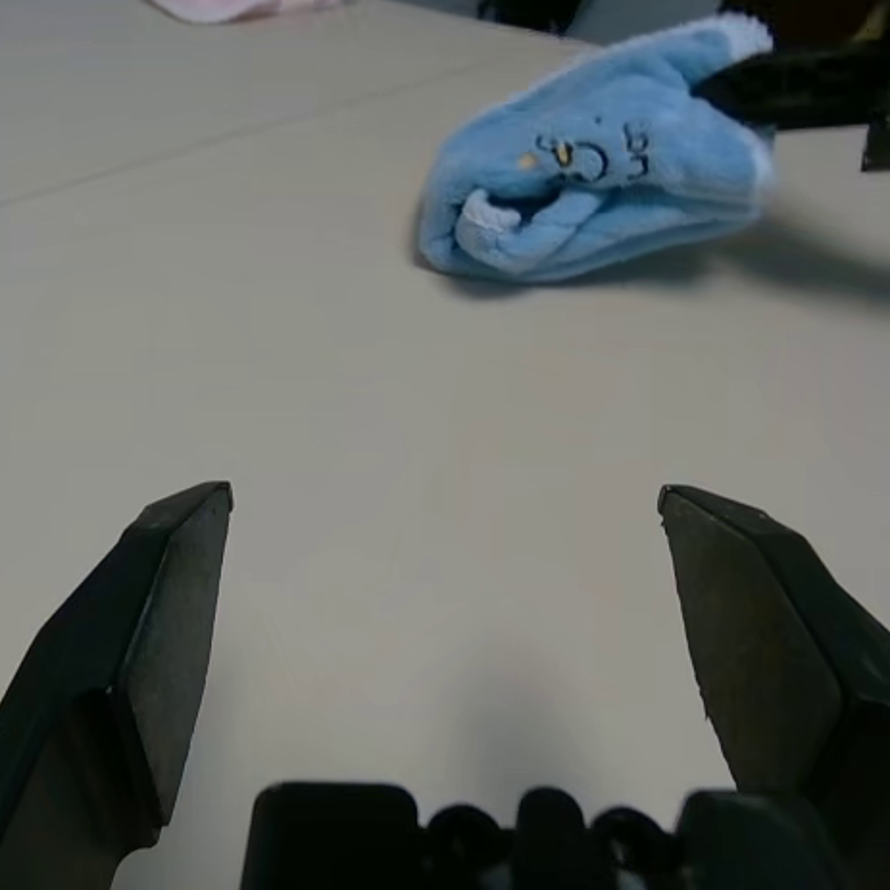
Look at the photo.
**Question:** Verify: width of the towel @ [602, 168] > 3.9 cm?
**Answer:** Yes

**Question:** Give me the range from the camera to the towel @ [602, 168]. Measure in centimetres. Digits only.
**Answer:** 30.7

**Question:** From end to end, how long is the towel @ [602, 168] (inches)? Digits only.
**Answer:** 5.1

